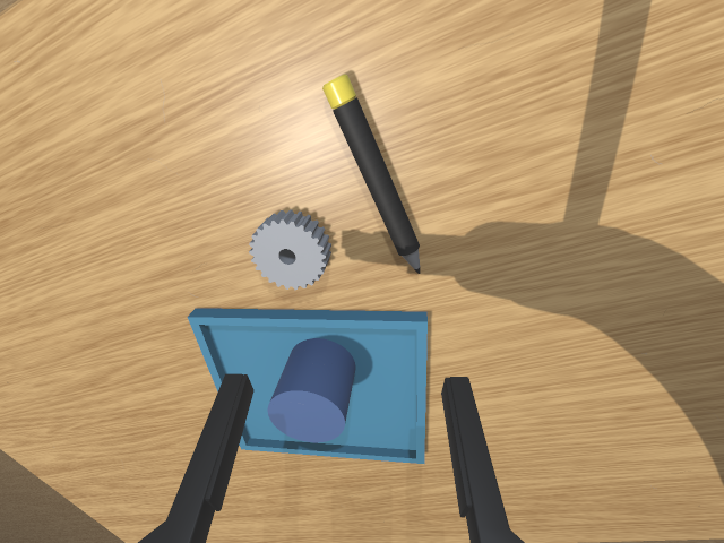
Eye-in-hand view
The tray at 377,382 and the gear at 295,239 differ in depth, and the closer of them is the gear.
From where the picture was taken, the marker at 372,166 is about 171 mm away.
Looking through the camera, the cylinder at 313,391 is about 207 mm away.
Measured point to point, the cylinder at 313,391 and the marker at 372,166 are 131 mm apart.
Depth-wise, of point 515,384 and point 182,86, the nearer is point 182,86.
